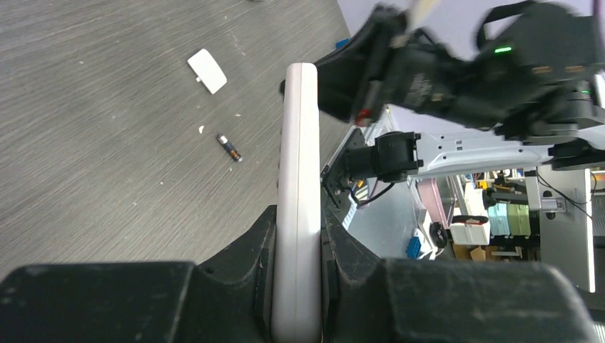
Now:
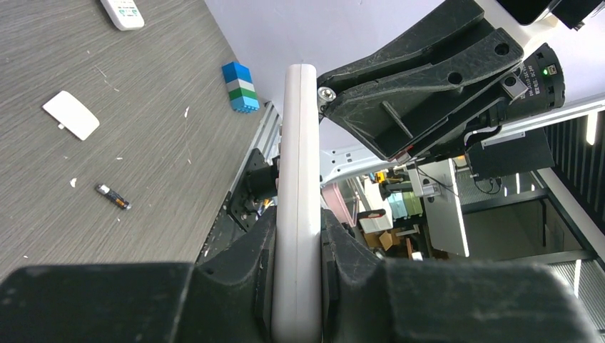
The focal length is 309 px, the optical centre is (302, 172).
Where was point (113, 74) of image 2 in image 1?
[242, 39]
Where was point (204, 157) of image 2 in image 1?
hidden
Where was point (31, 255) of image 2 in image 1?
[165, 183]
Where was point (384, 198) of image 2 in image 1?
[486, 206]
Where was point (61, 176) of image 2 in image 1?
[193, 122]
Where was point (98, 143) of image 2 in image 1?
[224, 99]
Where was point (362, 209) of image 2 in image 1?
[458, 213]
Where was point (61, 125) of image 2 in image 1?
[198, 78]
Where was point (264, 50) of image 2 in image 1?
hidden
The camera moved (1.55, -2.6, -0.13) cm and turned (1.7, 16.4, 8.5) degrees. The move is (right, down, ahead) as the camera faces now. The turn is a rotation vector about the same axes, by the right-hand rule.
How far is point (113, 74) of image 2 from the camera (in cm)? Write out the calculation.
In image 1: (242, 39)
Lens distortion: small
Without the rotation = (242, 39) rotated by (-1.7, -16.4, -8.5) degrees = (122, 54)
Disparity in y = 54 - 74 = -20 px
Pixels from centre = 54 - 172 = -118 px
Depth = (focal length * move down - pixels from centre * move ahead) / disparity = (309 * (-2.6) - (-118) * (-0.13)) / (-20) = (-803.4 - 15.34) / (-20) = -818.74 / (-20) = 40.9 cm
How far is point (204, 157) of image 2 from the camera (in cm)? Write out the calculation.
In image 1: hidden, so can't triangulate
Depth: about 53.3 cm
